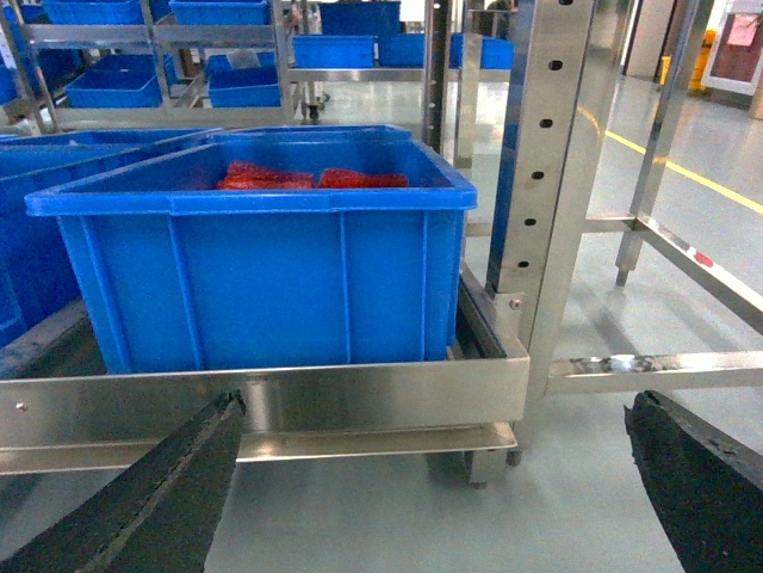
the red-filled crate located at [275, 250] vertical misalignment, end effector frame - down by 0.09 m
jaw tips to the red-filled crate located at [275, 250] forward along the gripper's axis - 0.27 m
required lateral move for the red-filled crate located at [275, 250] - left
